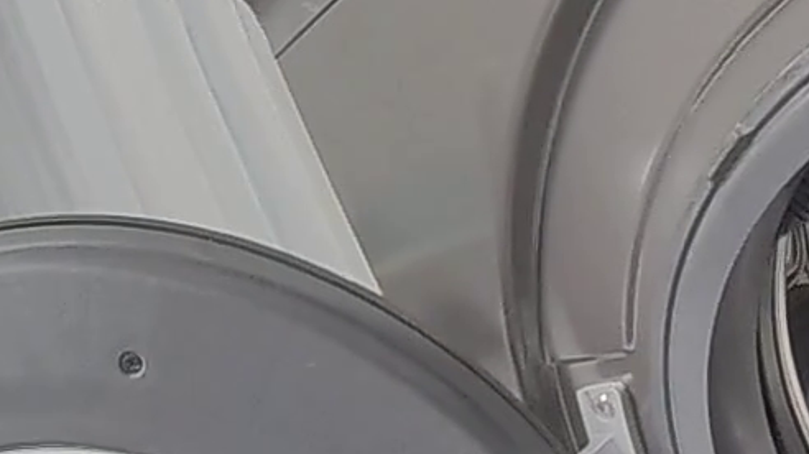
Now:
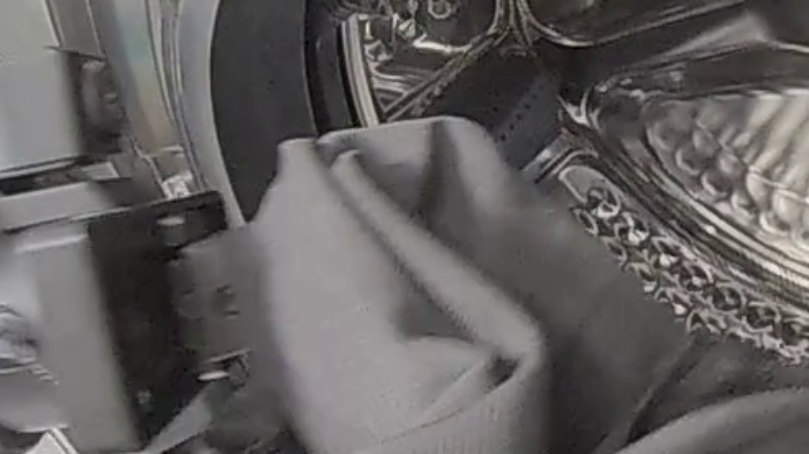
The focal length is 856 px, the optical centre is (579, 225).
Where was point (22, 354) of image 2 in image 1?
moved
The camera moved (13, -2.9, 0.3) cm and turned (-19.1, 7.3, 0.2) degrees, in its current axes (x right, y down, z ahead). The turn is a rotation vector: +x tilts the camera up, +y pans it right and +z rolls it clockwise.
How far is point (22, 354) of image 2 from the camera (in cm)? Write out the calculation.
Same point in image 1: it moved, so can't triangulate
Depth ≈ 17.6 cm
